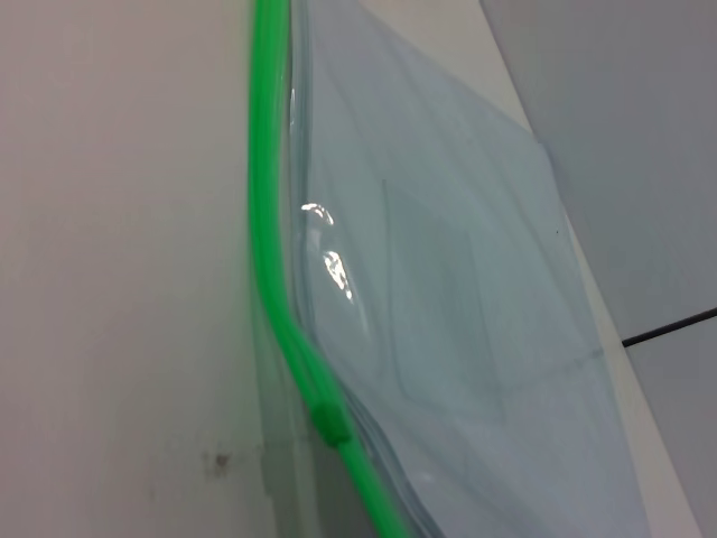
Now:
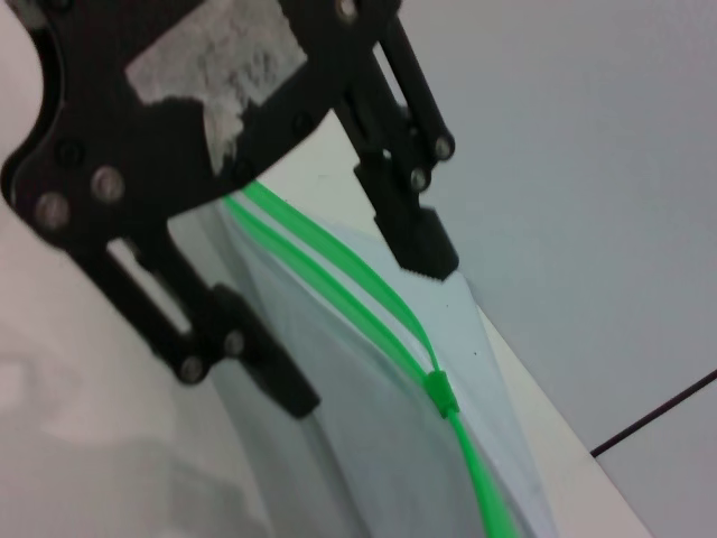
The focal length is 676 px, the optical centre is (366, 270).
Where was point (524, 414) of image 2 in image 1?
[572, 285]
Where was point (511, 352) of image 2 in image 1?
[571, 228]
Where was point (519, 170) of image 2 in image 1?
[644, 37]
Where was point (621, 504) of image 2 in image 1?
[639, 395]
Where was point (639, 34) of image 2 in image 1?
out of view
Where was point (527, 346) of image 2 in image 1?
[590, 226]
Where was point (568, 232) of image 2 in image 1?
[677, 113]
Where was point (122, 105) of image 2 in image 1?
out of view
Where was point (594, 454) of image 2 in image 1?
[625, 344]
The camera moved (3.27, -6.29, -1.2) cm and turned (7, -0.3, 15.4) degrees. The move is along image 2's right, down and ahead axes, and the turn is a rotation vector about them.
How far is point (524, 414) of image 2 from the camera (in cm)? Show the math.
Match in image 1: (572, 285)
Lens distortion: small
With the camera's turn undone = (572, 285) rotated by (-7, 0.3, -15.4) degrees = (585, 311)
Parallax in y = 311 - 414 = -103 px
Pixels from centre = 311 - 270 = 41 px
Depth = (focal length * move down - pixels from centre * move ahead) / parallax = (676 * (-6.29) - 41 * (-1.2)) / (-103) = (-4252.04 - (-49.2)) / (-103) = -4202.84 / (-103) = 40.8 cm
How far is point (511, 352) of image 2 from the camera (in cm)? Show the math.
Match in image 1: (571, 228)
Lens distortion: small
With the camera's turn undone = (571, 228) rotated by (-7, 0.3, -15.4) degrees = (566, 256)
Parallax in y = 256 - 352 = -96 px
Pixels from centre = 256 - 270 = -14 px
Depth = (focal length * move down - pixels from centre * move ahead) / parallax = (676 * (-6.29) - (-14) * (-1.2)) / (-96) = (-4252.04 - 16.8) / (-96) = -4268.84 / (-96) = 44.5 cm
